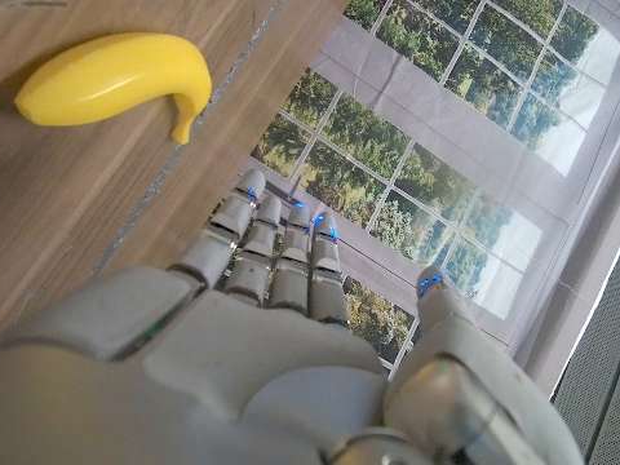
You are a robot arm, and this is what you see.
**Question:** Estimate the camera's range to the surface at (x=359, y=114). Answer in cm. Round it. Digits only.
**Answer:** 66

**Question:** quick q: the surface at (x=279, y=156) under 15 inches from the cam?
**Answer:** no

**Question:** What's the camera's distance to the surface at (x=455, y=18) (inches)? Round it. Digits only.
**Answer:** 27

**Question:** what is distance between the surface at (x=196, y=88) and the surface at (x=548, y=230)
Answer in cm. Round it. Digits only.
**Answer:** 82

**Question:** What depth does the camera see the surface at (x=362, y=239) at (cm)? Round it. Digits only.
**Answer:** 64

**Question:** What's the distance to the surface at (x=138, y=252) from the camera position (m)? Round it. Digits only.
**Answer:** 0.40

